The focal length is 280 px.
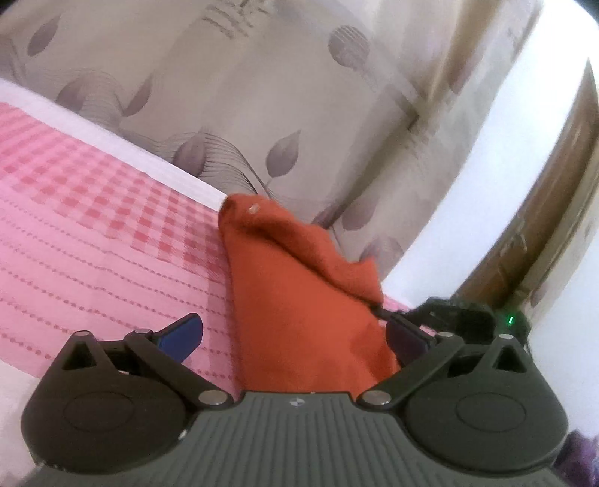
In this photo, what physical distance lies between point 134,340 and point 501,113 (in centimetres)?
85.6

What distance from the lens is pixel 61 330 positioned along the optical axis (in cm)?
10.3

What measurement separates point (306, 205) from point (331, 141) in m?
0.13

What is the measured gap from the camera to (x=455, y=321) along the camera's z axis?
9.86 inches

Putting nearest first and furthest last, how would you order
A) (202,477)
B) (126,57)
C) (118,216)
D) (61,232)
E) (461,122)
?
(202,477), (61,232), (118,216), (126,57), (461,122)

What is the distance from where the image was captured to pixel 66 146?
0.736ft

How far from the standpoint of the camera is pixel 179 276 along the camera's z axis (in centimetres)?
21.4

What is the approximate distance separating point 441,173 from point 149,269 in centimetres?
60.5

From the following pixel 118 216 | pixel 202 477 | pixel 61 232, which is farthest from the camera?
pixel 118 216

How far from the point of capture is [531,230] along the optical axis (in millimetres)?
850

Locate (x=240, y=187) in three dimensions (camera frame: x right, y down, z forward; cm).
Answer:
(-9.5, -10.6, 46.8)

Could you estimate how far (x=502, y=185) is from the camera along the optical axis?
2.208 ft

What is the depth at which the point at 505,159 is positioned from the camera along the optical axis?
0.62 metres

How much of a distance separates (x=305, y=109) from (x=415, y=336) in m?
0.42

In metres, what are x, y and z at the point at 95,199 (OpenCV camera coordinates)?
(-0.184, -0.046, 0.206)

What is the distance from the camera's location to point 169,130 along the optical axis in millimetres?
370

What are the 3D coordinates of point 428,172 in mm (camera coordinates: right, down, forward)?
(291, -168, 546)

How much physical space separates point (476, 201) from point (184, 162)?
2.440ft

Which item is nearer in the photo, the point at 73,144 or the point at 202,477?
the point at 202,477

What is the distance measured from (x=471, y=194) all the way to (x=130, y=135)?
0.80 m

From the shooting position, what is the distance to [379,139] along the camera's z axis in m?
0.49

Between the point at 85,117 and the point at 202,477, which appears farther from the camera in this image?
the point at 85,117
